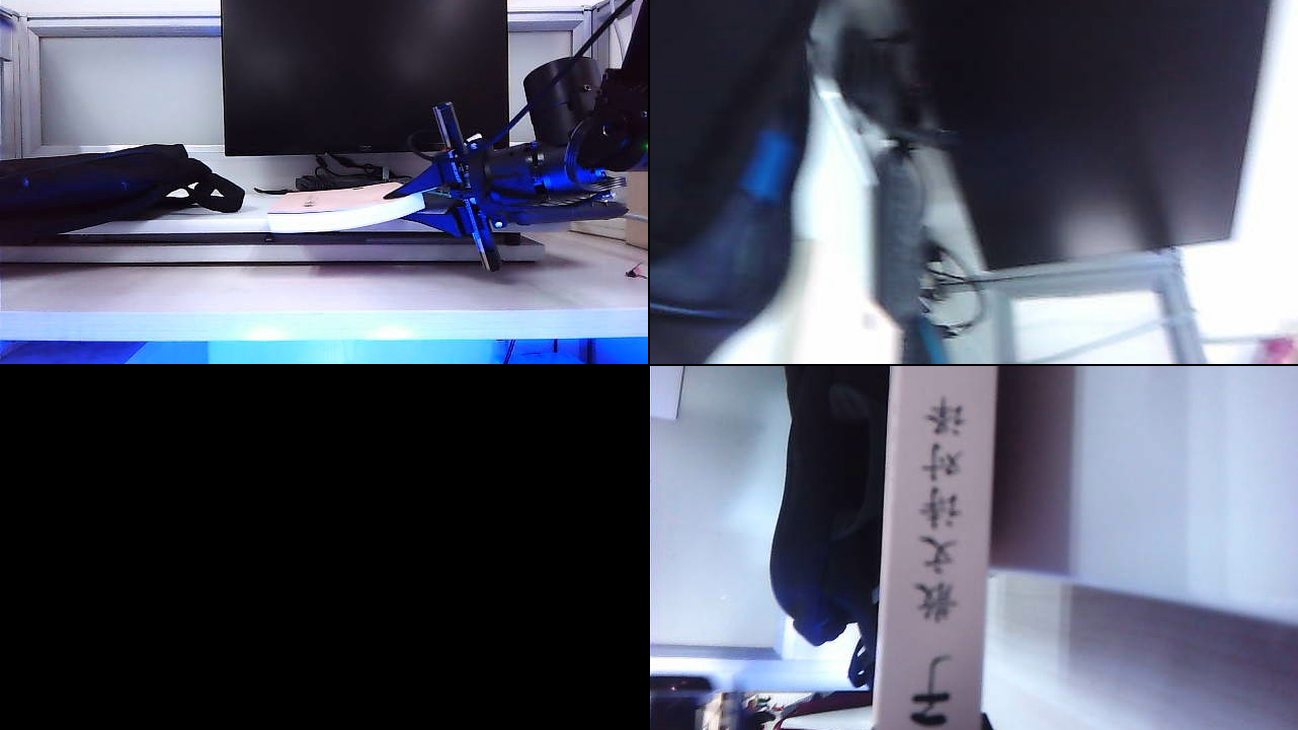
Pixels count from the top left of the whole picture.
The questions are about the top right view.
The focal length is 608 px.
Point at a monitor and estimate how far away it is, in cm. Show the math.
Position in the image: (1079, 55)
Opposite edges: (918, 68), (1259, 68)
Size in pixels = 1259 - 918 = 341 px
Actual size ≈ 32.1 cm
Depth = focal length · actual size / size in pixels = 608 · 32.1 / 341 = 57.2 cm
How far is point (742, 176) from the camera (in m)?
0.282
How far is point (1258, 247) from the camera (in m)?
1.027
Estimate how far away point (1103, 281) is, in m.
1.027
